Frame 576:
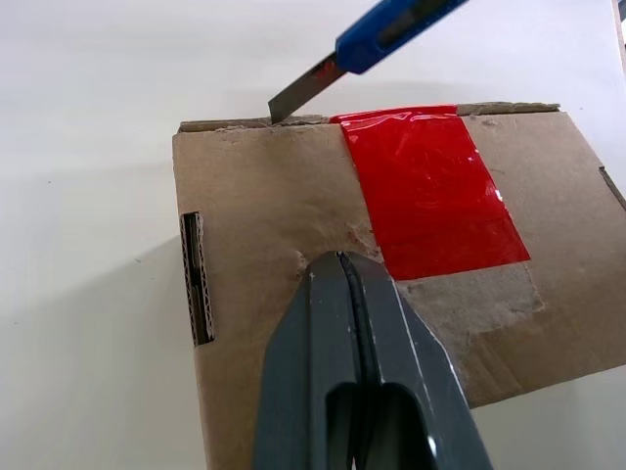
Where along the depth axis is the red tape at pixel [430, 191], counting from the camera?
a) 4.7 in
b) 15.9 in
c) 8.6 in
a
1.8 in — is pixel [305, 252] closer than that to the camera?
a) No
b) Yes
a
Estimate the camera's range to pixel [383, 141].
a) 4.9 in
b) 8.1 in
a
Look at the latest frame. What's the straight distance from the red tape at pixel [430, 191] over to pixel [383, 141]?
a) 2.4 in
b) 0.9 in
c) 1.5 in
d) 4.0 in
b
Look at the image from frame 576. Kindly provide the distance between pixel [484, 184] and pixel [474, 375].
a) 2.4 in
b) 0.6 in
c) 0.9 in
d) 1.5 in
a
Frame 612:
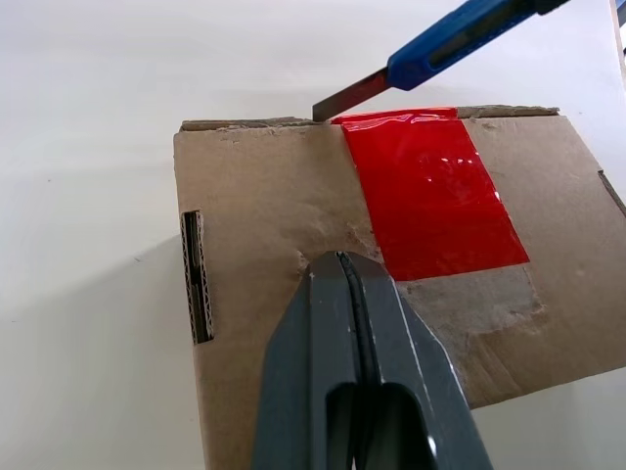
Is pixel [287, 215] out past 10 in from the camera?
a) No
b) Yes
a
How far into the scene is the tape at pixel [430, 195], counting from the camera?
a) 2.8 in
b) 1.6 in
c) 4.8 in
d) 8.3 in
c
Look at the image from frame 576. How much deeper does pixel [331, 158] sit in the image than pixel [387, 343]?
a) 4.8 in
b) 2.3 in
b
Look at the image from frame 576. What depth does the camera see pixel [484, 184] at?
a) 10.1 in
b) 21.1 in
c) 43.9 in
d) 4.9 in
d
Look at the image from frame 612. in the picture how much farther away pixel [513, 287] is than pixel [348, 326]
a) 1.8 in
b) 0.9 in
a
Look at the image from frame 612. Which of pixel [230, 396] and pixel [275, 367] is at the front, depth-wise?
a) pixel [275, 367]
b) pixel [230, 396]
a
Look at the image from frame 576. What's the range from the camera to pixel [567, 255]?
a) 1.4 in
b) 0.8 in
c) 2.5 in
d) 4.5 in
d
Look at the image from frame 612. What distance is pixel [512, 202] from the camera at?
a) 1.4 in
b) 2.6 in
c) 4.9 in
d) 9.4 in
c
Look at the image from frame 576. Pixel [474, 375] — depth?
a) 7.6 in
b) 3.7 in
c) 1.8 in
b
